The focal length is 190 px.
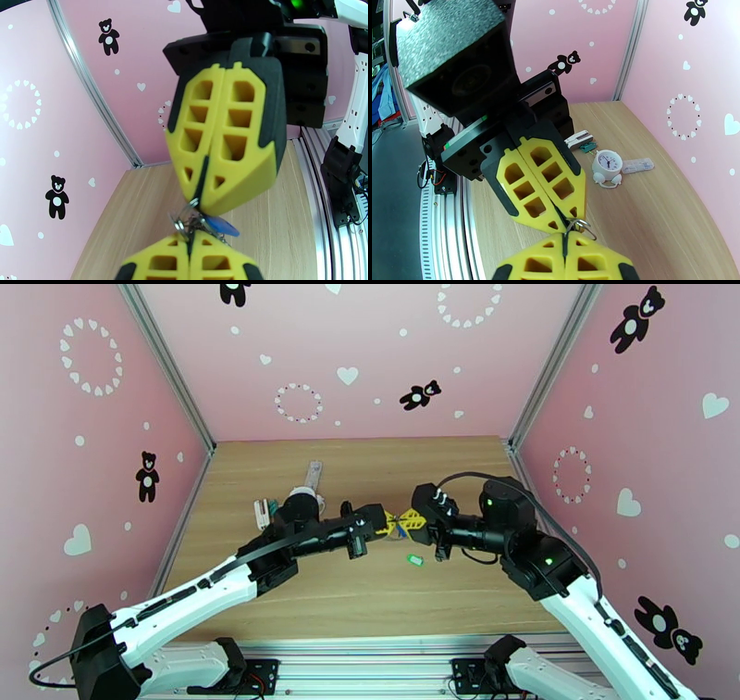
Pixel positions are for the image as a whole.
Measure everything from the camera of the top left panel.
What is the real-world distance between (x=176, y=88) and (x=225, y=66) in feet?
0.092

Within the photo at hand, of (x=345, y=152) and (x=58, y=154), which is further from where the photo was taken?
(x=58, y=154)

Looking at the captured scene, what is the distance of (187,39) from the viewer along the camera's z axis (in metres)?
0.110

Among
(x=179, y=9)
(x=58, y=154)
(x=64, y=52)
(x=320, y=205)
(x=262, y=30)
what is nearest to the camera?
(x=262, y=30)

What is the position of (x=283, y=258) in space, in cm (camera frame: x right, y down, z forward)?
(19.1, 22.9, 29.9)

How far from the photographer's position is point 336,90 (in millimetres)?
489

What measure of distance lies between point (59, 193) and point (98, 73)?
0.492 m

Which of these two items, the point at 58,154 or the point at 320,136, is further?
the point at 58,154

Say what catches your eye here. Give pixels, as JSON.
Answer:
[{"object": "blue-headed key", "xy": [223, 226]}, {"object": "keyring", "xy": [181, 224]}]

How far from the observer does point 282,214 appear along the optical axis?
388mm

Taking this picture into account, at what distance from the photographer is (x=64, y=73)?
61.1 cm

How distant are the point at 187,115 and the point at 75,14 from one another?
841 mm

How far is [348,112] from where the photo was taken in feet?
0.883

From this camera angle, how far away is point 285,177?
1.534 feet

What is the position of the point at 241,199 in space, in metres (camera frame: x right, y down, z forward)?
(0.022, 0.023, 0.077)

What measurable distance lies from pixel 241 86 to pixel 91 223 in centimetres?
72.3

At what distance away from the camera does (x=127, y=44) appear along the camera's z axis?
597 mm

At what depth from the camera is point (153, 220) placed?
540 mm
